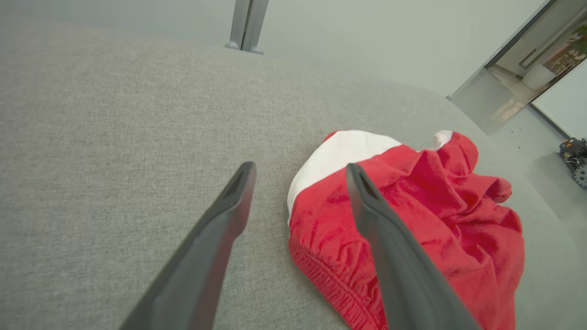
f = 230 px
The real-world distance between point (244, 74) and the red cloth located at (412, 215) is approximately 9.8 in.
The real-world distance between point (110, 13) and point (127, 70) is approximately 16.1 in.
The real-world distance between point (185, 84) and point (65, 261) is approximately 7.1 in.
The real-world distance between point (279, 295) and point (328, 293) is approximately 1.3 in.
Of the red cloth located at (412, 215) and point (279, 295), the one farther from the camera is the red cloth located at (412, 215).
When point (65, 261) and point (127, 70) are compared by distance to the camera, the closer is point (65, 261).
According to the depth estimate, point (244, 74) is 11.3 in from the camera.
